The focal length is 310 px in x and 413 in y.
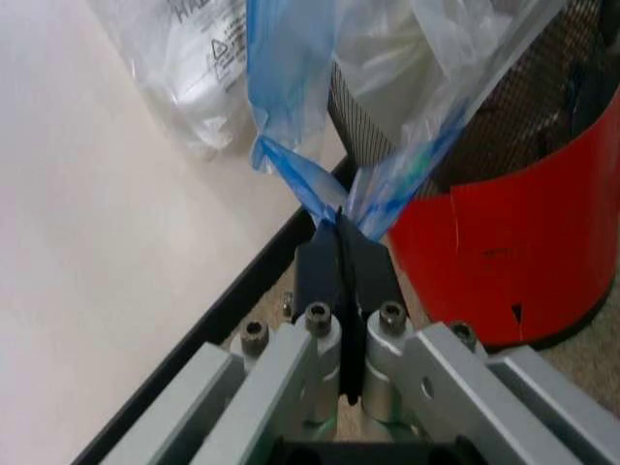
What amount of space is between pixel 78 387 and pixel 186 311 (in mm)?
157

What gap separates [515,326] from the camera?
0.274 m

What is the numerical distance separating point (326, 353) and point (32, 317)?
1.533ft

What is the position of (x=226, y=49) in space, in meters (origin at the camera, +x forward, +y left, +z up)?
(0.369, 0.098, 0.164)

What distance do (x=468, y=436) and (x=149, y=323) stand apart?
481mm

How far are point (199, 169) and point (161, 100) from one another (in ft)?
0.351

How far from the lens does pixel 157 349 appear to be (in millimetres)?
471

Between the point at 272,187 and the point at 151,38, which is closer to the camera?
the point at 151,38

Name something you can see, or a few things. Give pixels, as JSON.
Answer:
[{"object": "blue film", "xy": [290, 116]}]

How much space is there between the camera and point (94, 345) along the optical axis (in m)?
0.428

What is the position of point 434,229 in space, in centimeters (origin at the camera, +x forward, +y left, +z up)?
(24.4, -9.8, 0.3)

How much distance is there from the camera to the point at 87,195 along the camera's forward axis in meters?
0.388

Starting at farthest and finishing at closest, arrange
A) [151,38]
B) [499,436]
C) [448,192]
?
[151,38] > [448,192] > [499,436]

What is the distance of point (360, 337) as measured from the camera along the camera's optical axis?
0.300 ft

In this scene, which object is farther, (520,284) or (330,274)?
(520,284)

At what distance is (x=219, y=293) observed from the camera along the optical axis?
0.499 m

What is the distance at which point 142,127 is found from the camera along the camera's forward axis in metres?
0.400

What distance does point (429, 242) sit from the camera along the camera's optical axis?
0.838 feet
